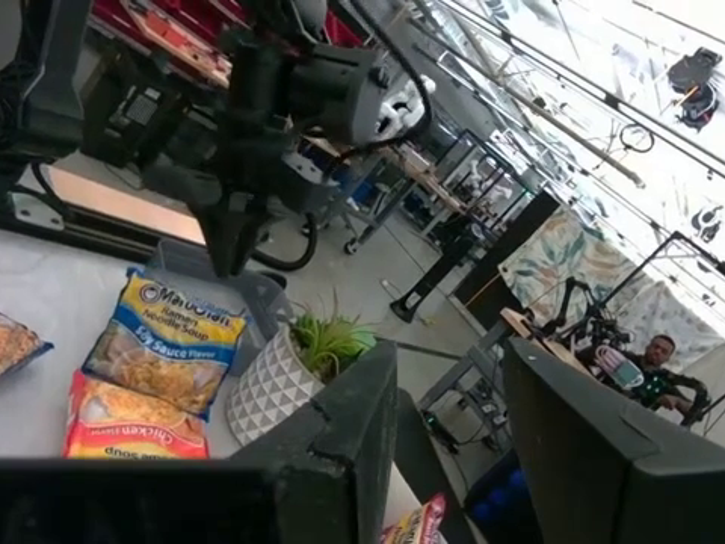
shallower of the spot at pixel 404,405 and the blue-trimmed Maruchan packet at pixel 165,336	the blue-trimmed Maruchan packet at pixel 165,336
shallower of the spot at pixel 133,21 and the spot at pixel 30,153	the spot at pixel 30,153
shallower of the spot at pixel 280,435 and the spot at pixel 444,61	the spot at pixel 280,435
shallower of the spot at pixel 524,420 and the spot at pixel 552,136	the spot at pixel 524,420
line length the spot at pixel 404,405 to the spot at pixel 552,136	3.53 meters
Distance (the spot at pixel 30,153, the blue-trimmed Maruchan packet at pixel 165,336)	0.25 meters
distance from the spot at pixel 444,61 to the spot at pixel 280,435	5.79 meters
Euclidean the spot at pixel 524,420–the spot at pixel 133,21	3.25 meters
